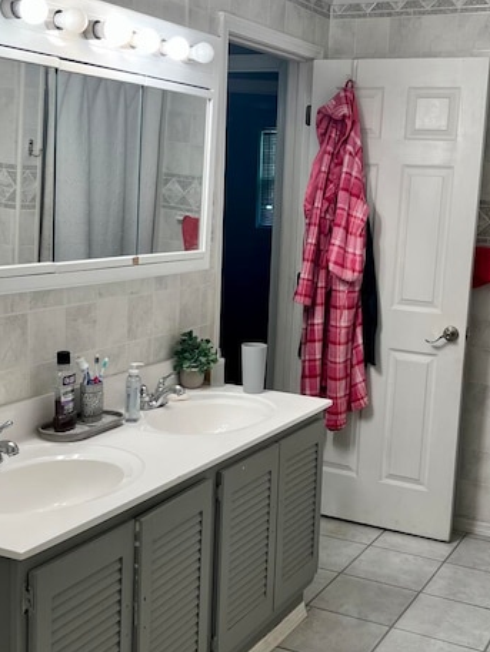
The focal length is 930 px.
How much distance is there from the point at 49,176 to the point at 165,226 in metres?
0.57

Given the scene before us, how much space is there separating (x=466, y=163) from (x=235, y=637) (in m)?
2.10

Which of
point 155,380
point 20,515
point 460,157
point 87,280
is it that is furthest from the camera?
point 460,157

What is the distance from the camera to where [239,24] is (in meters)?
3.42

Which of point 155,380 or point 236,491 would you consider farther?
point 155,380

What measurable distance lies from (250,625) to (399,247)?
1.79 m

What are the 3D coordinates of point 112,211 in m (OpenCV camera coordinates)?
(-0.39, -0.33, 2.71)

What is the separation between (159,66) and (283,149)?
1438 mm

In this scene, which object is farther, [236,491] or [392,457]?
[392,457]

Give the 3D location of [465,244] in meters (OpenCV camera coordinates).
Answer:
(0.91, -0.34, 3.81)

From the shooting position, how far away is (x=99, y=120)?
262cm

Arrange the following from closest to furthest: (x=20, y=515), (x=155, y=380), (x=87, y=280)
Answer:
(x=20, y=515), (x=87, y=280), (x=155, y=380)

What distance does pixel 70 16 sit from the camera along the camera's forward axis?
240 centimetres

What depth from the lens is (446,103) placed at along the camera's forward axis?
3785 millimetres

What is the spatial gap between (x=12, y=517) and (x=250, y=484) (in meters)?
0.88

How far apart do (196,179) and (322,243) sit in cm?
98

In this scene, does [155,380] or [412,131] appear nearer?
[155,380]

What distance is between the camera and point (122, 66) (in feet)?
8.71

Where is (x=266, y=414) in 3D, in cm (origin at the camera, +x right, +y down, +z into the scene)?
(7, 29, 304)

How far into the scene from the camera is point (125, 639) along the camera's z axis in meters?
2.22

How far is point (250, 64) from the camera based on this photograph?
4618 mm

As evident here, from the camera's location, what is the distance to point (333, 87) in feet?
13.1

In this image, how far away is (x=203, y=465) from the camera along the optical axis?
2437mm
